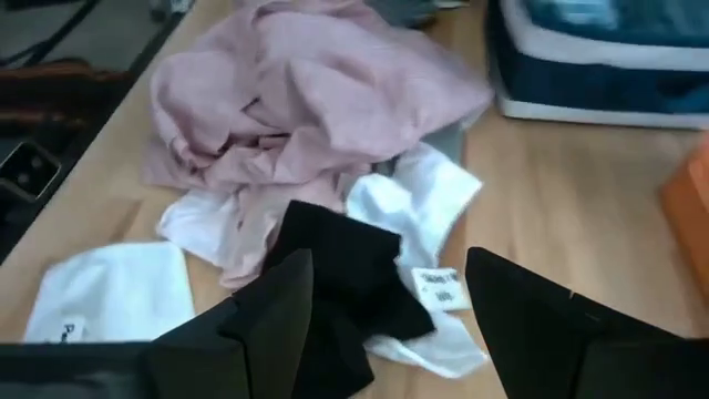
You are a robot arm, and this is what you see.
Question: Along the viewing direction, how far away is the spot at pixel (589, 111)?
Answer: ~36.3 centimetres

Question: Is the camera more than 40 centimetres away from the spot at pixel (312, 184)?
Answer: no

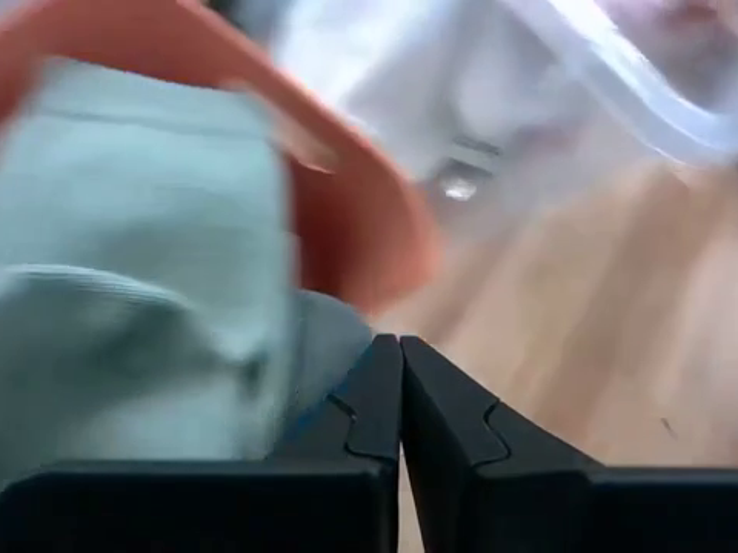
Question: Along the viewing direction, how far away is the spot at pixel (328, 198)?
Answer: ~18.7 centimetres

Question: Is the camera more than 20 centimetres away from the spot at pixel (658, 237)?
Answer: yes

